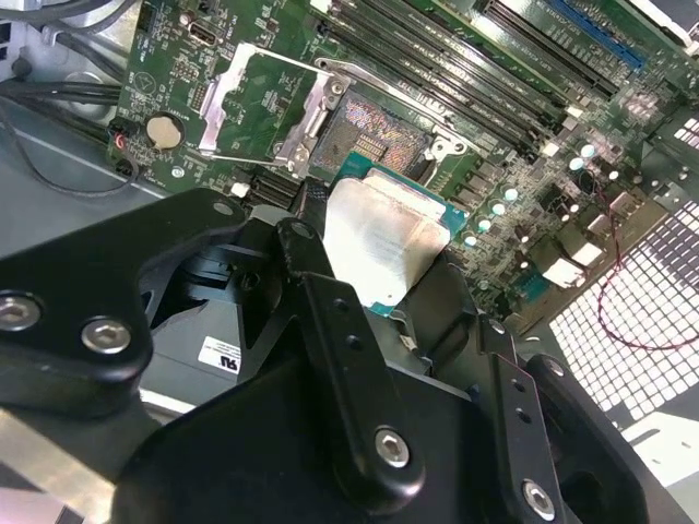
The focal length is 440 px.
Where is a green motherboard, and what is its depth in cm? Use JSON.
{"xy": [520, 108], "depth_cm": 24.7}
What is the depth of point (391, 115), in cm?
25.1
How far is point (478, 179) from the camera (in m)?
0.269
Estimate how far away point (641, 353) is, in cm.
22.8
